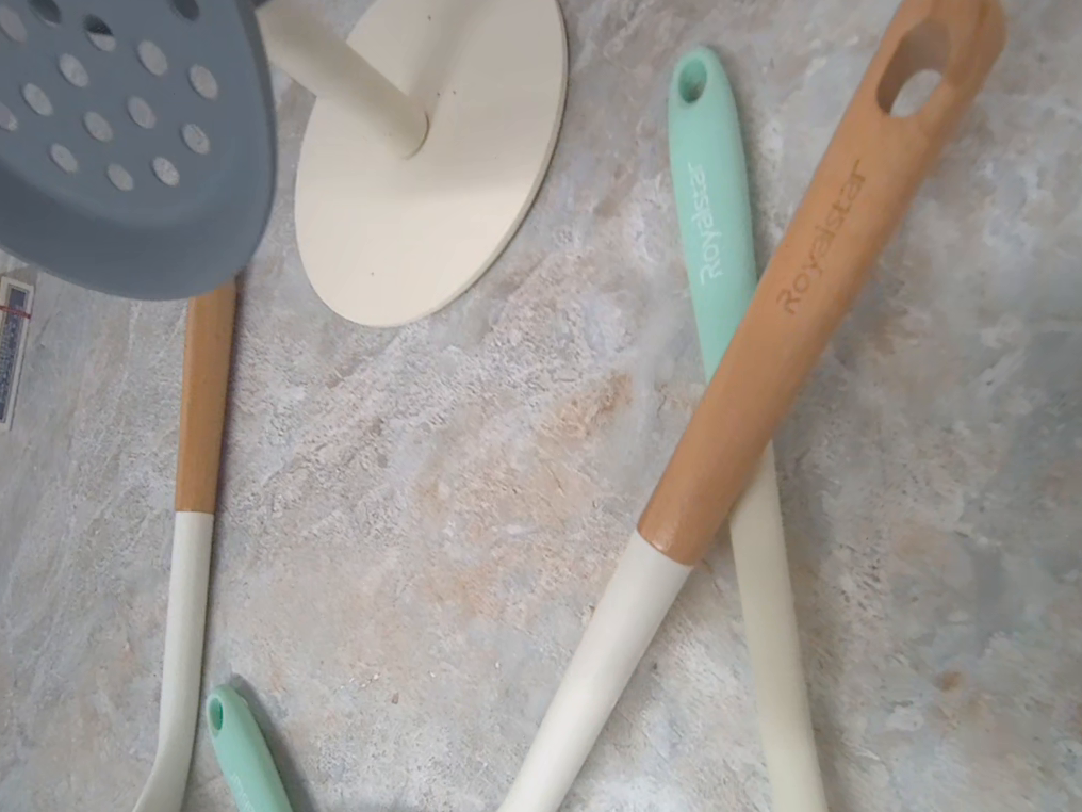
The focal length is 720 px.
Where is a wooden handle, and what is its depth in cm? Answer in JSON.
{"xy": [941, 35], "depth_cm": 14.3}
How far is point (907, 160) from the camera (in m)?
0.147
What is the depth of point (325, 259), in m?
0.303
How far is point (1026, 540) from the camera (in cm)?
16.1
